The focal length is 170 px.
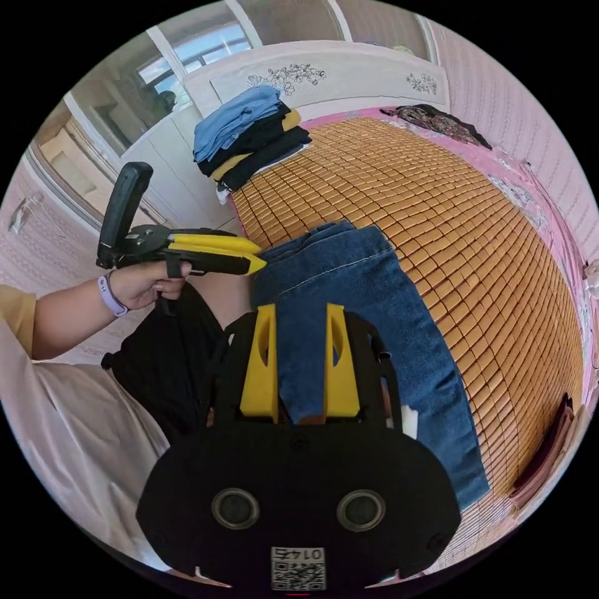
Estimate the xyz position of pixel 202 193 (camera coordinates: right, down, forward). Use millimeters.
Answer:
(-683, -777, 941)

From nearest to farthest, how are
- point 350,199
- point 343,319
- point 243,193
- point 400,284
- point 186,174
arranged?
point 343,319 < point 400,284 < point 350,199 < point 243,193 < point 186,174

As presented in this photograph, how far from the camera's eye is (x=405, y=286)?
23.5 cm

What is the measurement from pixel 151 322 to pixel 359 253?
0.394 metres

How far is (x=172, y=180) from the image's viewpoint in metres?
0.761

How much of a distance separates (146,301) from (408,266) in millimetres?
416

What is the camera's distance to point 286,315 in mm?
261

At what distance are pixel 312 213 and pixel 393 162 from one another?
0.353 metres

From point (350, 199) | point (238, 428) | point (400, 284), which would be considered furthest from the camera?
point (350, 199)

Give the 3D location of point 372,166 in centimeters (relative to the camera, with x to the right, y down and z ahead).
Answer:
(21.4, -42.4, 40.4)

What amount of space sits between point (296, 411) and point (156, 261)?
0.255 meters

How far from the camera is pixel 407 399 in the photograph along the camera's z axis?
19.0cm

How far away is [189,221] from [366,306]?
138.7 centimetres

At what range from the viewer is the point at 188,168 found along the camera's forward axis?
75.5 centimetres

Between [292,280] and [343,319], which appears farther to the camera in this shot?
[292,280]

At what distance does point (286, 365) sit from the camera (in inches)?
9.33

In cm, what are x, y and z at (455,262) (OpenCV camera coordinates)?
(30.5, -8.6, 26.1)

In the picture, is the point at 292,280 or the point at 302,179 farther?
the point at 302,179

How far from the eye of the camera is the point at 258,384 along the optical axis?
0.068m

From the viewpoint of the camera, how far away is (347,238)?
0.917 ft

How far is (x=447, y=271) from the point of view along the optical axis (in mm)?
260

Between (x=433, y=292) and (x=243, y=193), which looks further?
(x=243, y=193)

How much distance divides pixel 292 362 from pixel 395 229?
1.063ft
